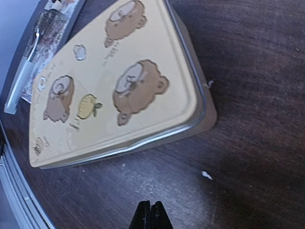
The spot at x=185, y=144 or the tin located at x=118, y=84, farther from camera?
A: the tin located at x=118, y=84
B: the spot at x=185, y=144

B: the spot at x=185, y=144

depth of the spot at x=155, y=159
A: 92 millimetres
B: 233 millimetres
C: 147 millimetres
D: 58 millimetres

C: 147 millimetres

How far back from the lens is the spot at x=180, y=90?
A: 43 millimetres
B: 90 millimetres

B: 90 millimetres

the spot at x=151, y=119 or the spot at x=100, y=161 nearer to camera
A: the spot at x=100, y=161
B: the spot at x=151, y=119

B: the spot at x=151, y=119

Checking: how far is the spot at x=185, y=144 from the tin located at x=118, y=84?
A: 125 millimetres
B: 18 millimetres
C: 35 millimetres
D: 66 millimetres

D: 66 millimetres

Give the 3D distance separating the spot at x=155, y=159 and the spot at x=160, y=168. Give it in millimetres.

9 millimetres

Checking: how far is the spot at x=160, y=168 from my camera right now?
A: 143 millimetres
B: 87 millimetres

A: 143 millimetres

How far away from the viewer does the spot at x=227, y=53 sit?
A: 79 millimetres
B: 131 millimetres

B: 131 millimetres

